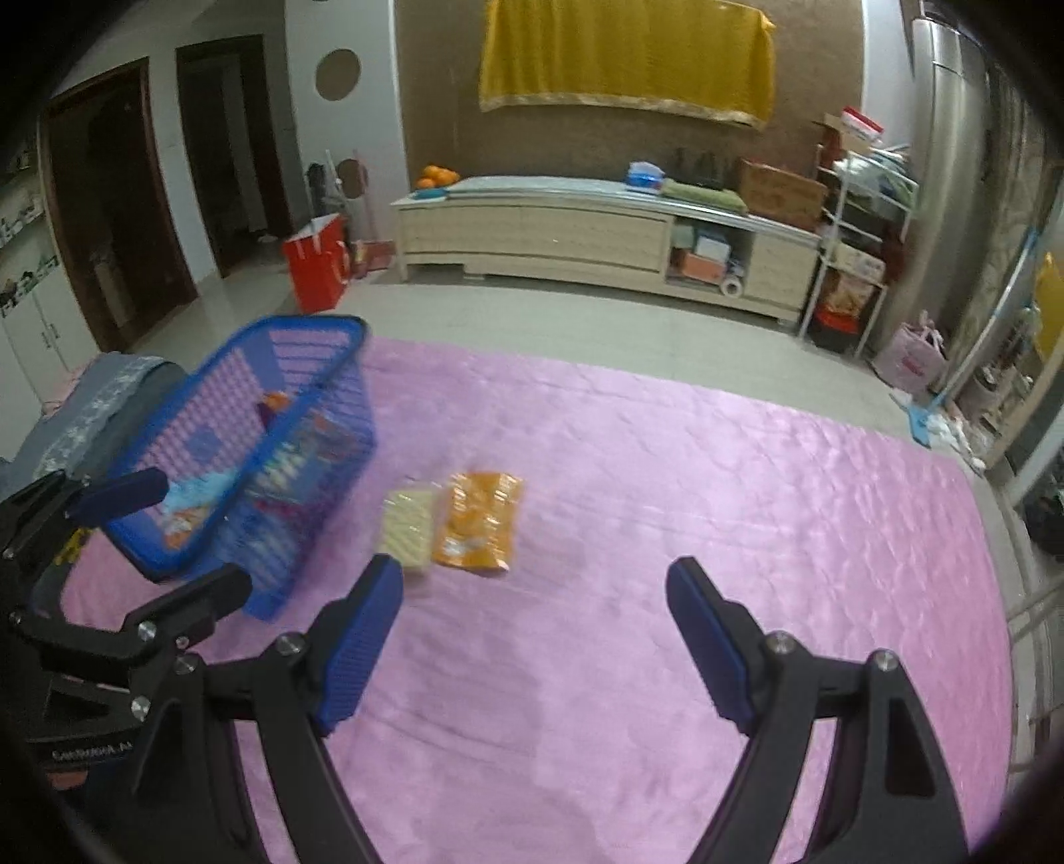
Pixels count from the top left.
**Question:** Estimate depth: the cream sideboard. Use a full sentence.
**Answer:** The camera is separated from the cream sideboard by 135.9 centimetres.

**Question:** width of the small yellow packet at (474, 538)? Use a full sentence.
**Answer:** The small yellow packet at (474, 538) is roughly 5.7 centimetres across.

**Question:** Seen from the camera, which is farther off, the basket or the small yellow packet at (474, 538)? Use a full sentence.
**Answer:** Looking at the basket and the small yellow packet at (474, 538), the one further back is the small yellow packet.

